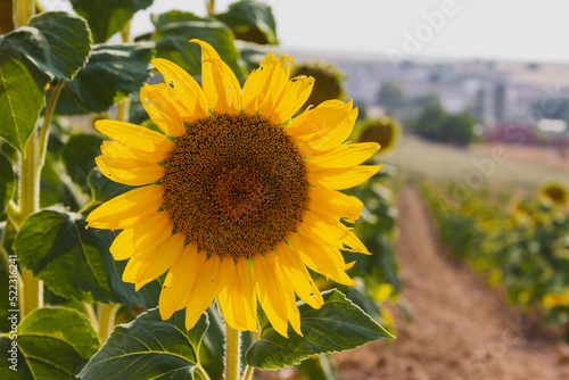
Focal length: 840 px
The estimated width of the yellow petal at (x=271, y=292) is 0.9 inches.
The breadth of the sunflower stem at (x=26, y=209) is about 1.1 inches.
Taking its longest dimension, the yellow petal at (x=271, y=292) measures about 2.8 inches.
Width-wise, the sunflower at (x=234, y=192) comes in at 10.1 inches.
